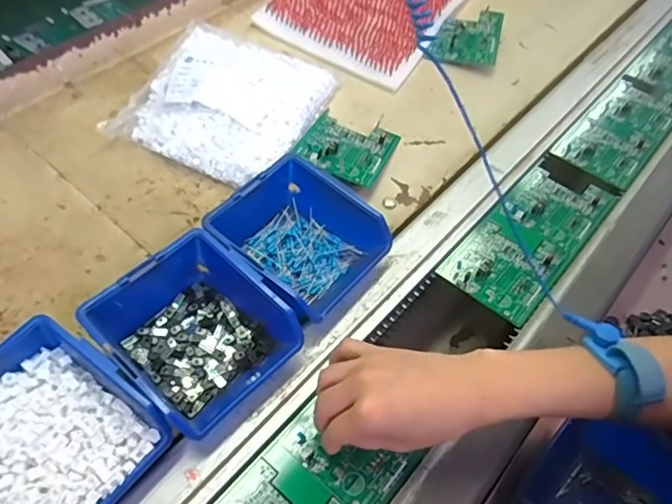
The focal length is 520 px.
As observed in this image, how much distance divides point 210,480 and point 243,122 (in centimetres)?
34.8

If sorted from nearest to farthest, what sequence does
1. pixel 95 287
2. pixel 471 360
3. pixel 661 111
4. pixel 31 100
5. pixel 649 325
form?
1. pixel 471 360
2. pixel 95 287
3. pixel 649 325
4. pixel 31 100
5. pixel 661 111

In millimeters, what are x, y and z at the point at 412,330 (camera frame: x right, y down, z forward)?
(85, 87, 575)

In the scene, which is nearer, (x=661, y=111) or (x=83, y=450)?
(x=83, y=450)

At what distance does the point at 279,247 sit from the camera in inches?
19.73

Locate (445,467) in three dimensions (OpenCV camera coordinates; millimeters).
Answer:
(82, 162, 384)

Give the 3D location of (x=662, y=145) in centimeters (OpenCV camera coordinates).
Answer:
(38.3, -12.5, 61.3)

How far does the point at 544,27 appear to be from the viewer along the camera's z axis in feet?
2.56

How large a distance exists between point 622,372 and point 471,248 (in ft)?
0.67

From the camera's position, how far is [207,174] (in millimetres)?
545

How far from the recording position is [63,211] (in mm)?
506

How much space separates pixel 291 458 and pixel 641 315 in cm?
38.4

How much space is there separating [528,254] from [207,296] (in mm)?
313

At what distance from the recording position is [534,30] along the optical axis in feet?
2.53

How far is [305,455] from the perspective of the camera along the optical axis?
394mm

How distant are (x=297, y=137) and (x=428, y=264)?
0.20 m

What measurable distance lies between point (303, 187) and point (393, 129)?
175 mm

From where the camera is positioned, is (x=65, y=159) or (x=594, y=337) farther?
(x=65, y=159)

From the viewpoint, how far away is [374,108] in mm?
644

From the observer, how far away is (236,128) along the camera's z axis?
0.55 metres

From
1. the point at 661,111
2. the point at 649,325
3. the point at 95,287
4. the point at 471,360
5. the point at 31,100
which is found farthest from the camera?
the point at 661,111

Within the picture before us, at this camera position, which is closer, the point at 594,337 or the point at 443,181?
the point at 594,337

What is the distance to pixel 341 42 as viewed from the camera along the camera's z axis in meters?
0.68
